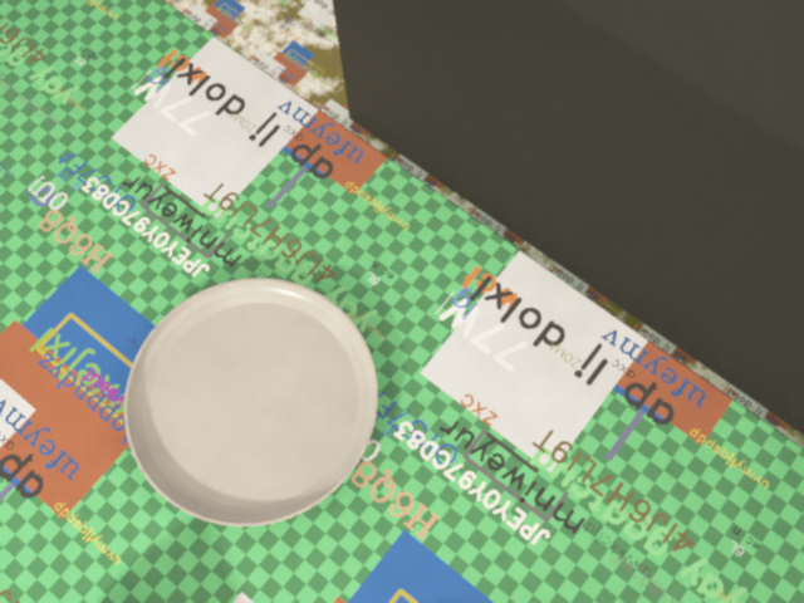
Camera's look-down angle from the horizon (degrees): 70 deg
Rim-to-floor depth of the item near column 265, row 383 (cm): 1.2 centimeters
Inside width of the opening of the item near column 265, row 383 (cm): 16.9 centimeters
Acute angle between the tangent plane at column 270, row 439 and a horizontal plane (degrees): 0 deg
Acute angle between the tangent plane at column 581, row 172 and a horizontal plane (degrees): 90 deg
